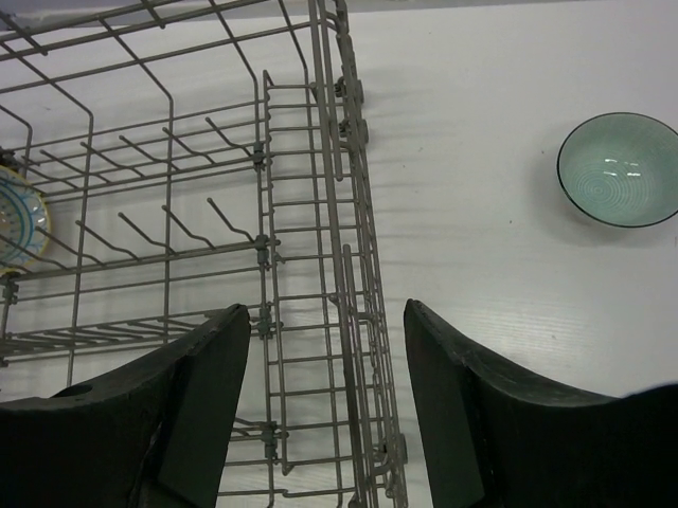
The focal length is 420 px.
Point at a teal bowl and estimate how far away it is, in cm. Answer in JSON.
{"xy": [618, 161], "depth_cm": 40.1}
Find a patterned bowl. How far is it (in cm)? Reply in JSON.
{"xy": [24, 214], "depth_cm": 48.1}
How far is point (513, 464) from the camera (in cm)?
5.9
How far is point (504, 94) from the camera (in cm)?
46.6
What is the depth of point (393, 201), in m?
0.456
